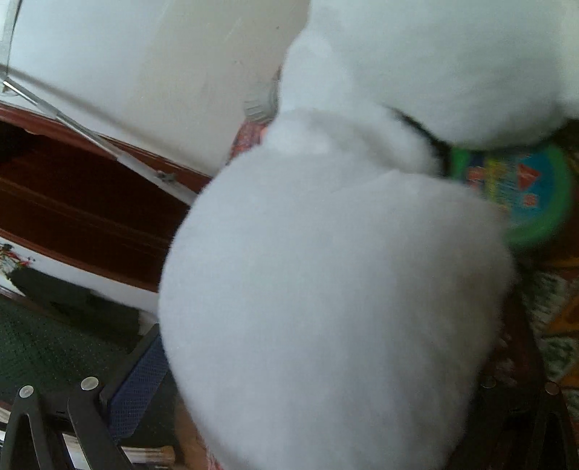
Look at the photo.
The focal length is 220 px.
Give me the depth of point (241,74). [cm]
47 centimetres
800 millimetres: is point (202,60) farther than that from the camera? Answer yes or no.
no
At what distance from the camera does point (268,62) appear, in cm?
44 centimetres
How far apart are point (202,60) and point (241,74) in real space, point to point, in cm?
12 centimetres
